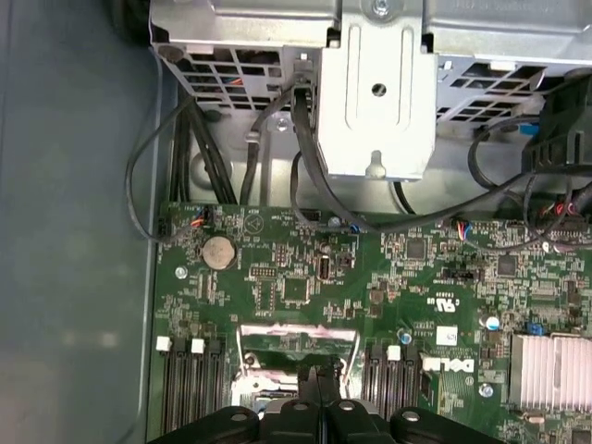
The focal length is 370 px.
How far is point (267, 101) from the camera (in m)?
0.22
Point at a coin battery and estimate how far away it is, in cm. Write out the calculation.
Position in the image: (219, 251)
Edge pixels: (206, 264), (230, 240)
Apparent size = sqrt((230 - 206)^2 + (264 - 240)^2) = 34 px
Real size: about 2.0 cm
Distance from the camera = focal length * real size / apparent size = 370 * 2.0 / 34 = 21.8 cm
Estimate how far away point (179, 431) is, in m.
0.09
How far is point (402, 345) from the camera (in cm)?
22.7
